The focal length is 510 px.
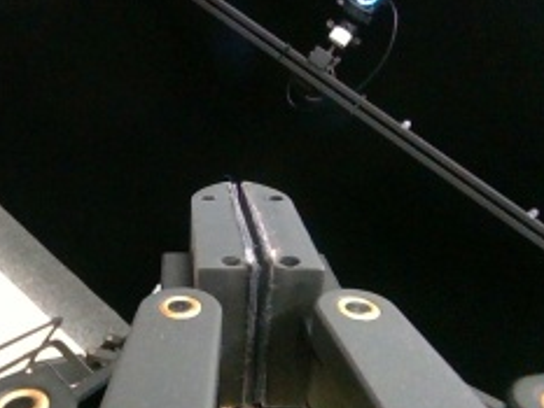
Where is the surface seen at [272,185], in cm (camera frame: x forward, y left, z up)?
(127.3, 0.6, 4.7)

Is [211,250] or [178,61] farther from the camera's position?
[178,61]

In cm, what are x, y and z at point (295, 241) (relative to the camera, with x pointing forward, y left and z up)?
(9.0, -0.4, -0.6)

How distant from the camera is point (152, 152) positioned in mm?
1334

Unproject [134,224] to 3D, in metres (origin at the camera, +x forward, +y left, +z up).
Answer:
(1.379, 0.387, -0.059)

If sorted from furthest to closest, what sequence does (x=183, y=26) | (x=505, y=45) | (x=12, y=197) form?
(x=12, y=197) → (x=183, y=26) → (x=505, y=45)

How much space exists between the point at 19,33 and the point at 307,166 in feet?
3.018

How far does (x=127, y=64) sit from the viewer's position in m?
1.313

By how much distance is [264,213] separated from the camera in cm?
9.9

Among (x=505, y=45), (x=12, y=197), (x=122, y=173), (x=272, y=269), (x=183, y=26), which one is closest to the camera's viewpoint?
(x=272, y=269)

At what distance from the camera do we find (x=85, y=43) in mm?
1331

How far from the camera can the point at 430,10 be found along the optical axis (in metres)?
1.134

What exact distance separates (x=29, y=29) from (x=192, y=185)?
26.50 inches

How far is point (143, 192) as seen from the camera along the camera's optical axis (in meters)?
1.357

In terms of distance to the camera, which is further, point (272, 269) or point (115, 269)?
point (115, 269)

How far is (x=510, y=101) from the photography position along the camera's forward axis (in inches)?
44.36

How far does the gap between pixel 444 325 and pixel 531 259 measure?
0.230m

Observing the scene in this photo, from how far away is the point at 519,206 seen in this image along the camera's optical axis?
3.759 ft

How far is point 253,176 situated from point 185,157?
0.189 m

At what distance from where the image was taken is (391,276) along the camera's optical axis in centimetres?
124.3

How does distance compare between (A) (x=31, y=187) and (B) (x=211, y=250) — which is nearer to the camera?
(B) (x=211, y=250)

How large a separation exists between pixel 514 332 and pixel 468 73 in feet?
1.880

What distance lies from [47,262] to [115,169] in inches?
14.29
